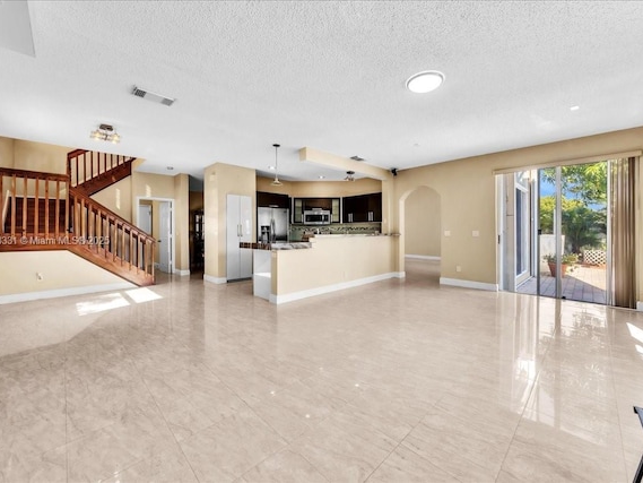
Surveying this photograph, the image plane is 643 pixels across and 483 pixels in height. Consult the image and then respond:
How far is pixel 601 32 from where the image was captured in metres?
2.15

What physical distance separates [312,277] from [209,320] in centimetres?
202

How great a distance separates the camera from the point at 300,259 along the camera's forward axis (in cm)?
516

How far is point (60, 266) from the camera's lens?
18.3ft

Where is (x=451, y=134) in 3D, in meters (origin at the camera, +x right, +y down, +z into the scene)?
(2.01, -1.65, 4.42)

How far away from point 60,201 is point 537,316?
8652 millimetres

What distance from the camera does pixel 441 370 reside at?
2.48 m

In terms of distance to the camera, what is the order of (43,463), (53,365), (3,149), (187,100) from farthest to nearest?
(3,149) > (187,100) > (53,365) > (43,463)

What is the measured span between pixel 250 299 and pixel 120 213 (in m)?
4.47

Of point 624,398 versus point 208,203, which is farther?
point 208,203

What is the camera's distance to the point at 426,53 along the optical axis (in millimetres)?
2425

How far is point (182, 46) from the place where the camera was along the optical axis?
236 centimetres

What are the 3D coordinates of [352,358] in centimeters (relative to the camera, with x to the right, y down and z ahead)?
(29, 111, 275)

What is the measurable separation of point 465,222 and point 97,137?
6512 mm

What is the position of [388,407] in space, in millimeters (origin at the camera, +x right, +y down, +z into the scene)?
(455, 1128, 1956)

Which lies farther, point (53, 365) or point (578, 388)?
point (53, 365)

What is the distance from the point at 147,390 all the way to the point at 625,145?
21.9 feet

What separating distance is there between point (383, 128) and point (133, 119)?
3405 millimetres

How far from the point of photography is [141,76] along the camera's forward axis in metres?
2.80

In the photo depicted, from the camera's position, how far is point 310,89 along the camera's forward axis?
3.07 m

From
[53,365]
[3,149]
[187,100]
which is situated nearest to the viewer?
[53,365]

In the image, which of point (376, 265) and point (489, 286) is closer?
point (489, 286)

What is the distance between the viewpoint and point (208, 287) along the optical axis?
20.5 feet
